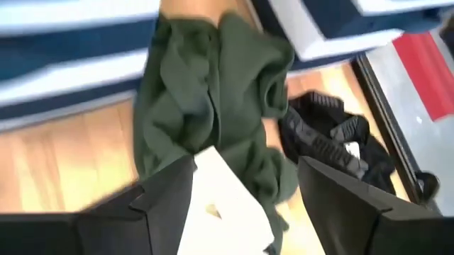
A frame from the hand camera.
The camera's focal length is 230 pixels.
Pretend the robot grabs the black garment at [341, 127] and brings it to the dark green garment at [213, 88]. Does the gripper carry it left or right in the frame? left
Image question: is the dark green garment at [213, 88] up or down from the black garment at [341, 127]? up
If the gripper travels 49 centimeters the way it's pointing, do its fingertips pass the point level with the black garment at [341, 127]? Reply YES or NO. YES
